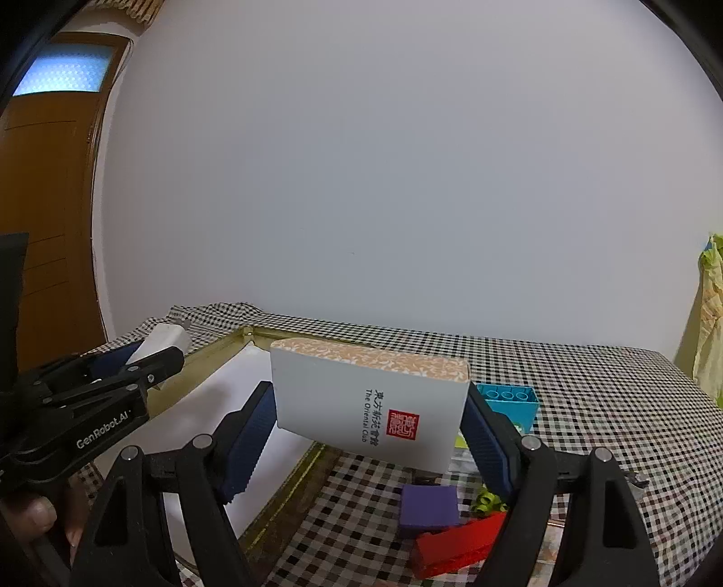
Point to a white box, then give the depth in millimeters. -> 361,406, 103 mm
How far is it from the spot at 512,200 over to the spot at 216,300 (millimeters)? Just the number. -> 742
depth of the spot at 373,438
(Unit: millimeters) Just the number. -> 104
